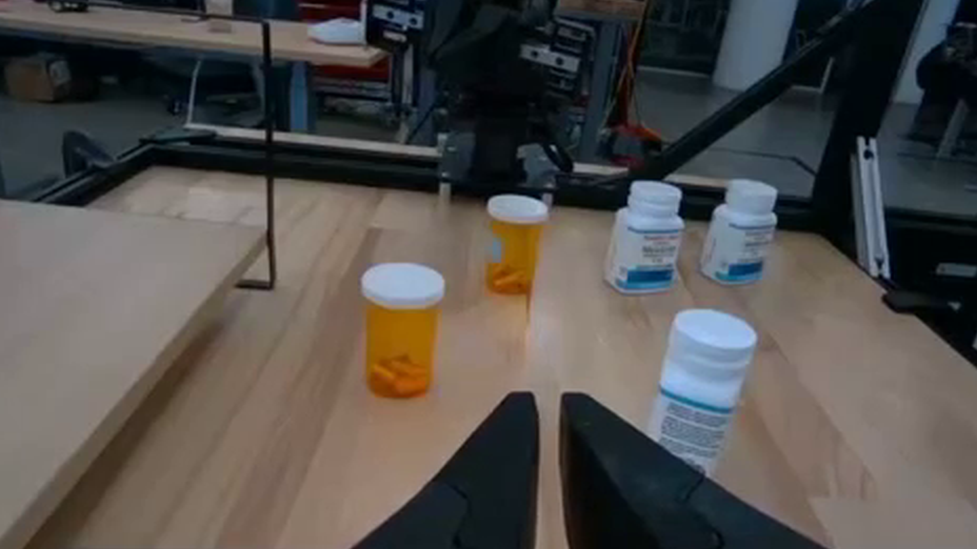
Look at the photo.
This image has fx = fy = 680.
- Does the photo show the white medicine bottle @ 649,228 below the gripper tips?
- No.
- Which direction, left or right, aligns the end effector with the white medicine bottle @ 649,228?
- It's right for the white medicine bottle @ 649,228.
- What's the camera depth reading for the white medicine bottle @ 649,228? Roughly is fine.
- The depth is 53 cm.
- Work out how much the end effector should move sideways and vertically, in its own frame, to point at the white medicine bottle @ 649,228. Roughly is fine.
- Move the gripper 11 cm right and 6 cm down.
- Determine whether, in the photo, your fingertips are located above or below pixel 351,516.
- The fingertips appear above pixel 351,516 in the photo.
